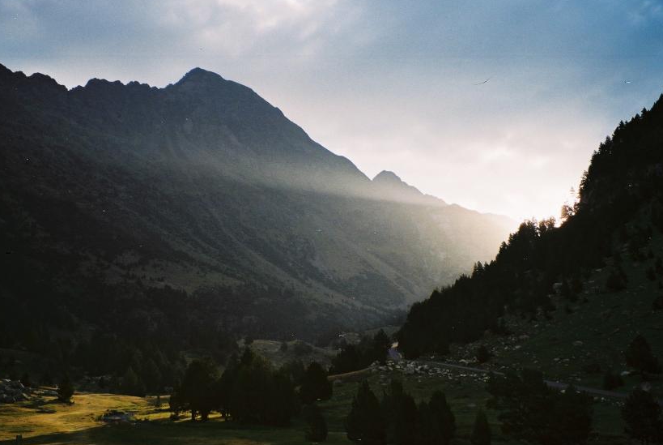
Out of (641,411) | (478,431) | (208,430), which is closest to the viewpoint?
(641,411)

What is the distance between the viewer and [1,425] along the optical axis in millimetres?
71019

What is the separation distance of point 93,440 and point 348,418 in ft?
108

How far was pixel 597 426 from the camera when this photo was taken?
52.3 meters

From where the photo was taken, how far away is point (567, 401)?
45.4 metres

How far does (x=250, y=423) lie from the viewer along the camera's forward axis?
250 feet

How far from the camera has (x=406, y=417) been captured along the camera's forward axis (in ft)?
184

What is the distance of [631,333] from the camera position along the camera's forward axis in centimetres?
7462

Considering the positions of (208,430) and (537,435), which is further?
(208,430)

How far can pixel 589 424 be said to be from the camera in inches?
1778

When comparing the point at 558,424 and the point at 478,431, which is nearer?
the point at 558,424

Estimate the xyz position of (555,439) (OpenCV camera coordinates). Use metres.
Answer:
(22.48, 21.77, 45.64)

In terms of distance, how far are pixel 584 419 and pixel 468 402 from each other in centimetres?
3021

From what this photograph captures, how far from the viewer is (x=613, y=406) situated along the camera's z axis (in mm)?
57629

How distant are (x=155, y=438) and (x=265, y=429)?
17.2 metres

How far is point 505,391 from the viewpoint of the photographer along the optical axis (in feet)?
159

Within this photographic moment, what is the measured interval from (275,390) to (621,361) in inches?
2179

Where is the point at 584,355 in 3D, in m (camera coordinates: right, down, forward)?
(42.17, 22.19, 76.11)

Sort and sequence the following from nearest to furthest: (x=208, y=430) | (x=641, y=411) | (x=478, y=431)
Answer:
1. (x=641, y=411)
2. (x=478, y=431)
3. (x=208, y=430)

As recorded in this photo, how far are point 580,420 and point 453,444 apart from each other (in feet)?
54.6

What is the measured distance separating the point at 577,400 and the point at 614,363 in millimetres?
31602

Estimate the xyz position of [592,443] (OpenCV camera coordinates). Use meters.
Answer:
(27.18, 22.99, 47.36)

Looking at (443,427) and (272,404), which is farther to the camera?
(272,404)
